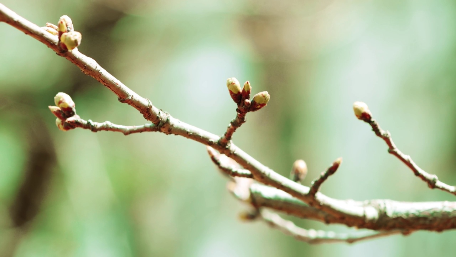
the bud pair at <246, 95> camera distance:
121 millimeters.
depth at the point at <386, 212>:
172 millimeters.
measured depth of the point at <5, 14>:
97 millimeters.
the point at <437, 216> depth value:
167 millimeters.
depth of the point at <395, 218>:
172 millimeters.
